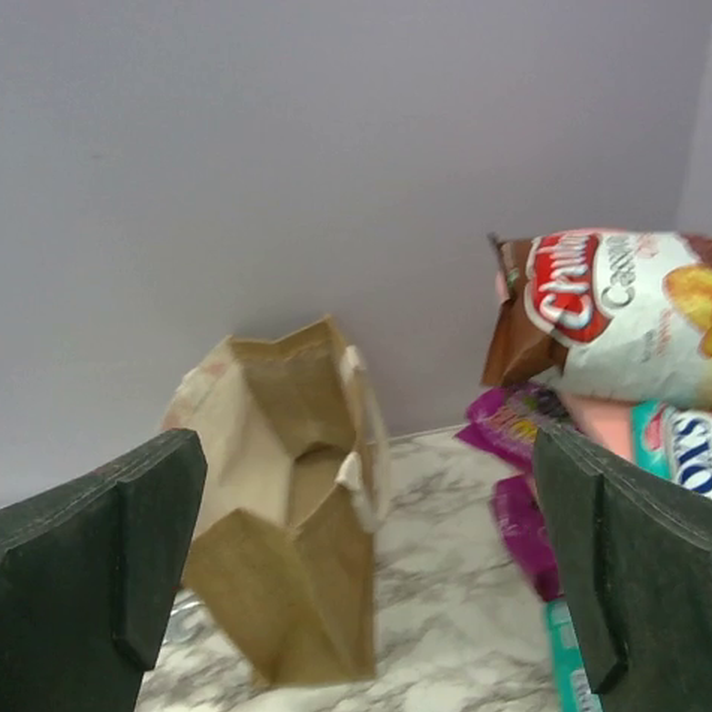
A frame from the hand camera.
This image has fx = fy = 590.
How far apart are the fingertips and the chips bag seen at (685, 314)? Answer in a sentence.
The Euclidean distance from the gripper fingertips to the chips bag seen at (685, 314) is 11.4 in.
